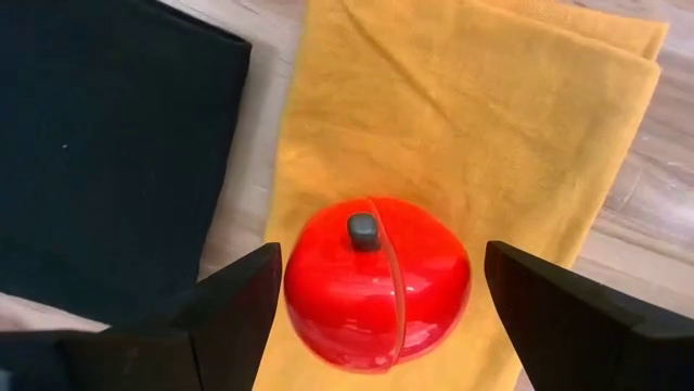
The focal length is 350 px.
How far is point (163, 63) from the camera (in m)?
0.119
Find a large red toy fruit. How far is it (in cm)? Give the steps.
Pixel: (376, 275)
Endpoints: (296, 246), (453, 324)
Size in the image = √((453 − 296)² + (324 − 246)²) = 175 px
Real size ≈ 5.1 cm
Depth = focal length × real size / size in the image = 350 × 5.1 / 175 = 10.2 cm
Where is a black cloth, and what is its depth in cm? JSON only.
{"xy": [124, 74], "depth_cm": 12.1}
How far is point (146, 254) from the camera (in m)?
0.145
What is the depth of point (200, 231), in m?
0.140
